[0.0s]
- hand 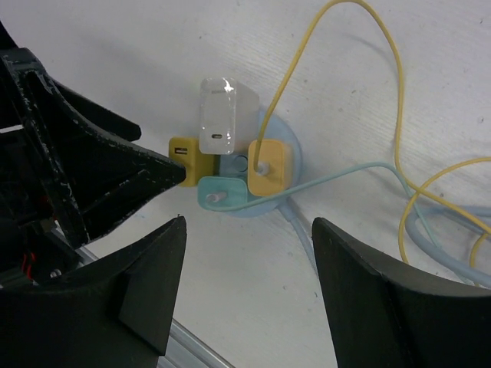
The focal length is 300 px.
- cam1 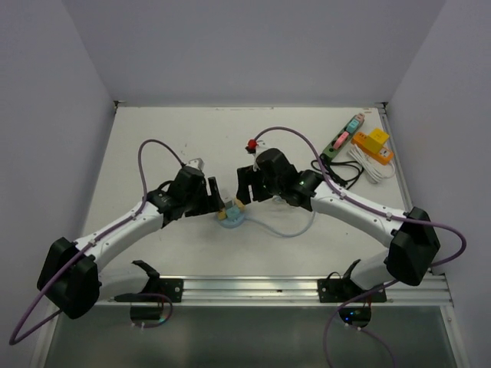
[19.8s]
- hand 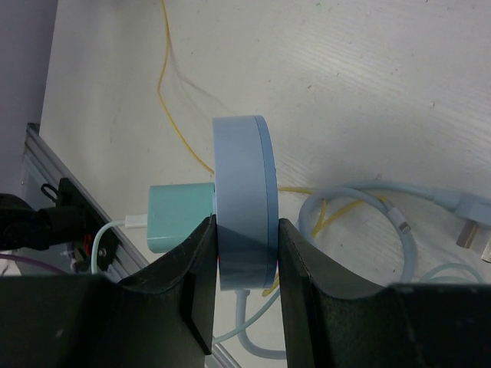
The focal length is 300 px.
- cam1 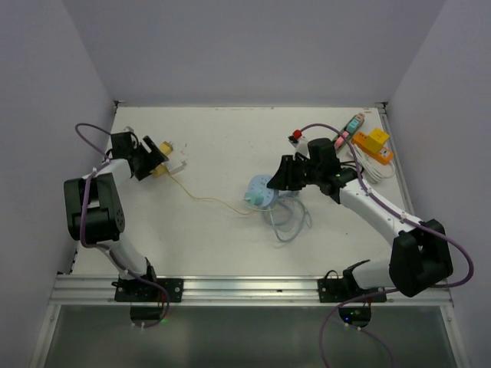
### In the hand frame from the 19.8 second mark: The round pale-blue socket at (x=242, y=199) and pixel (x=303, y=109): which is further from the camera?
Pixel (x=303, y=109) is more distant.

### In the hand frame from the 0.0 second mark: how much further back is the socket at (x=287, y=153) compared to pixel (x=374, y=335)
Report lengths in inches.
The socket at (x=287, y=153) is farther by 6.2 inches.

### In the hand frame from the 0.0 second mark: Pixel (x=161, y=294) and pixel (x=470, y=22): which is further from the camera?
Pixel (x=470, y=22) is farther.

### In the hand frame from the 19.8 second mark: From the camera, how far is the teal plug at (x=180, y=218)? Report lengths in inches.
Approximately 7.1 inches.

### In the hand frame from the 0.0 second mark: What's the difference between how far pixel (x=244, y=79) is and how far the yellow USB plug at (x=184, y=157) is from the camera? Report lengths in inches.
Around 2.1 inches deeper.

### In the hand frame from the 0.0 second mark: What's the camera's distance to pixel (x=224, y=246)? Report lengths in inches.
Close to 12.6 inches.

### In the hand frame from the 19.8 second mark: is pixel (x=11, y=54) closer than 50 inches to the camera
yes

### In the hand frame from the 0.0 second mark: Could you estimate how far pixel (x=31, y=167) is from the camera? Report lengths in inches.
Close to 5.6 inches.

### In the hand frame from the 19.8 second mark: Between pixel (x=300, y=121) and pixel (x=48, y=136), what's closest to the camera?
It's pixel (x=300, y=121).

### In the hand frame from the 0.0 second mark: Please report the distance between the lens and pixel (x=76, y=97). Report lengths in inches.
Pixel (x=76, y=97) sits about 8.3 inches away.

